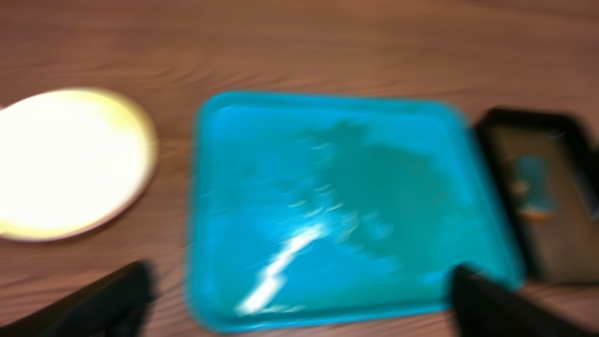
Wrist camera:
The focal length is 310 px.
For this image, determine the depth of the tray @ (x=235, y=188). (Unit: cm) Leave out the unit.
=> 38.1
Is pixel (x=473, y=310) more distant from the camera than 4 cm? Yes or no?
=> yes
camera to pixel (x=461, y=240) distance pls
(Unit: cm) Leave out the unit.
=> 41.0
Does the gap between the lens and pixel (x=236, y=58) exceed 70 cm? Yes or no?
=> no
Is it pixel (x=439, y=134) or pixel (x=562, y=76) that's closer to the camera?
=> pixel (x=439, y=134)
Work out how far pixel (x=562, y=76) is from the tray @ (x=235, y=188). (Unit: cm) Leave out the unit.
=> 70.8
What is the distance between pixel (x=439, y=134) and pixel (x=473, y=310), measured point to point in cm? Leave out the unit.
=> 45.0
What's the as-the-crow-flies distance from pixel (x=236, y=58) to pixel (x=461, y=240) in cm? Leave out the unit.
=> 42.6
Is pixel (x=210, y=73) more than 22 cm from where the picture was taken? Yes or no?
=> yes
